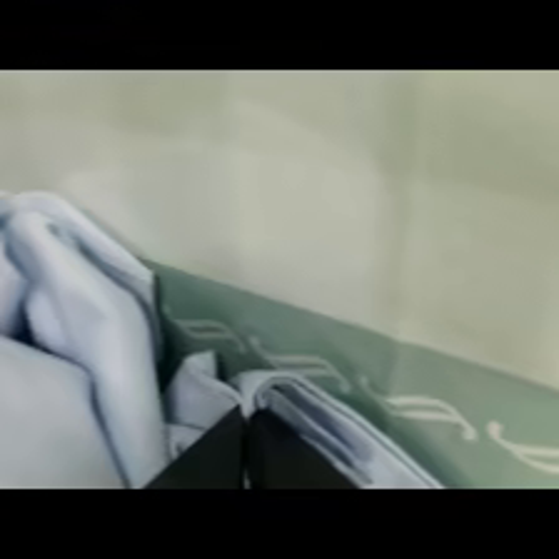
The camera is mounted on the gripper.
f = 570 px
> Range to the spot at (360, 101)? Answer in centimetres. Round it.
about 13 cm
> what is distance of the spot at (26, 160) to the camera
Answer in centimetres. Round it.
about 21 cm
> Am I right that the spot at (353, 183) is closer to the camera than the spot at (308, 248), or not? Reply YES or NO.
YES
> Between the spot at (96, 250) and the spot at (353, 183), how far is it? Answer in centimetres. Round it.
about 10 cm
> At what distance from the camera does the spot at (96, 250) appear? Answer in centimetres. Round it.
about 19 cm
> Range to the spot at (260, 318)? Answer in centimetres. Round it.
about 18 cm
> Camera-to-spot at (73, 185) range? Answer in centimetres. Round it.
about 20 cm
